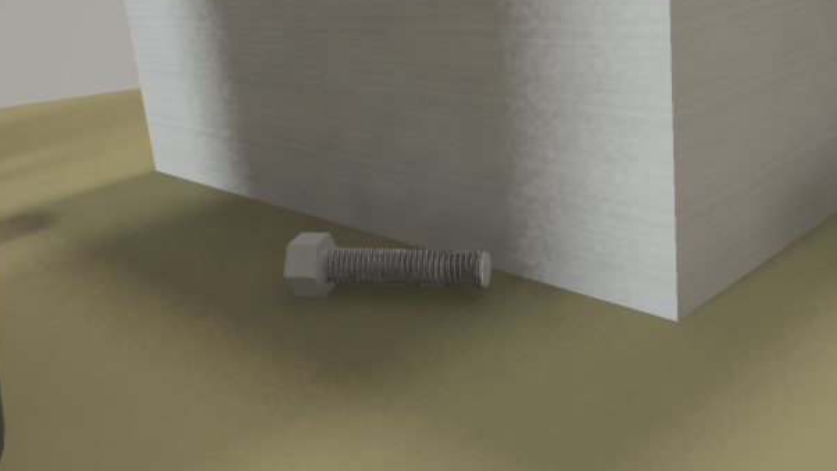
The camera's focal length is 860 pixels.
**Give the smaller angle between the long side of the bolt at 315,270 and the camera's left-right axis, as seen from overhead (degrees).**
~17°

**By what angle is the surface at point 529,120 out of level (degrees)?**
~90°

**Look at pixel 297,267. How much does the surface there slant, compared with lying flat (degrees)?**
~60°

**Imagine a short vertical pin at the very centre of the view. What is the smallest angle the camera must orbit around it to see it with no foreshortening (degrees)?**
~20°

